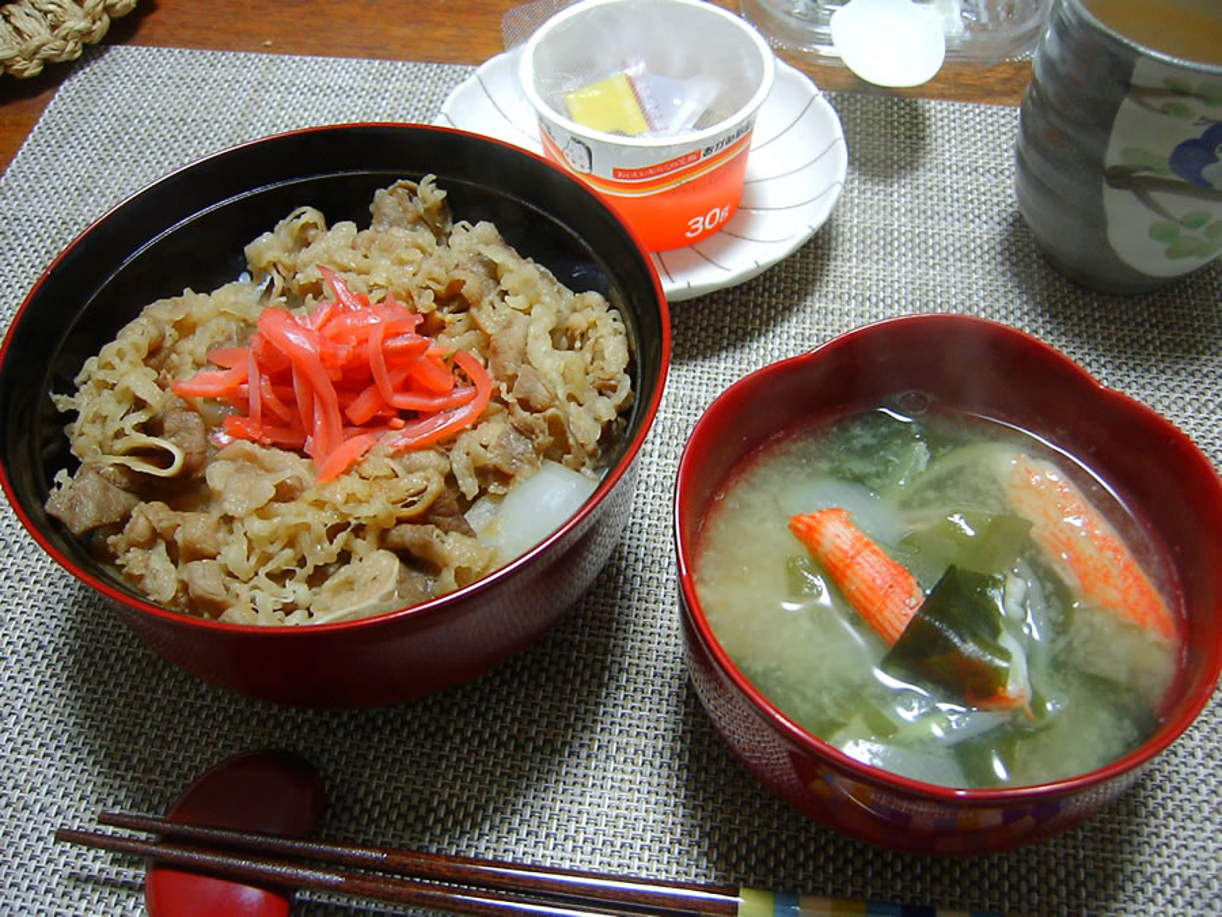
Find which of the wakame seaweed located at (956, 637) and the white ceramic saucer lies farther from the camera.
The white ceramic saucer, I'd say.
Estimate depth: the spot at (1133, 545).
It's 0.293 m away.
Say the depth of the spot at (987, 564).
The camera is 0.286 m from the spot at (987, 564).
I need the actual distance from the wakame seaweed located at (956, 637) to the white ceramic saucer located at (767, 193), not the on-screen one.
0.177 m
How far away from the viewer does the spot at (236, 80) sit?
Close to 0.453 m.
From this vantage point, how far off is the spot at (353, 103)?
It's 0.444 m away.
